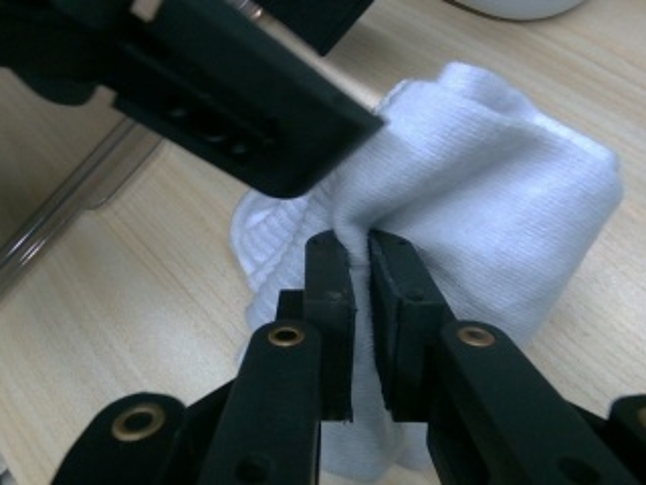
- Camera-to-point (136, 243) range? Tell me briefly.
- 6.0 inches.
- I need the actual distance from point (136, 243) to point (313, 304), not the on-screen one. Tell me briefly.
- Estimated: 4.1 inches.
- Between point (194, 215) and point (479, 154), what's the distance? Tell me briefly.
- Around 4.1 inches, point to point.
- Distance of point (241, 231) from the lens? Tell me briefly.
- Somewhere near 5.6 inches.
